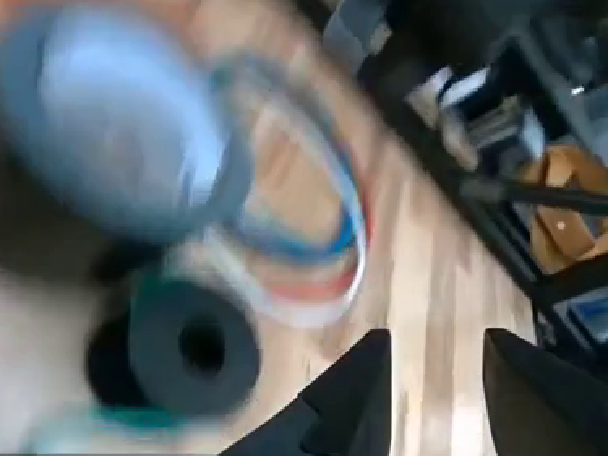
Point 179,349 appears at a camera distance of 217 mm.
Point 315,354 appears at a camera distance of 323 mm.
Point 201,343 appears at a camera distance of 230 mm.
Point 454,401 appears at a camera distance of 425 mm.
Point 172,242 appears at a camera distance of 204 mm.
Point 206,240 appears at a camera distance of 296 mm.
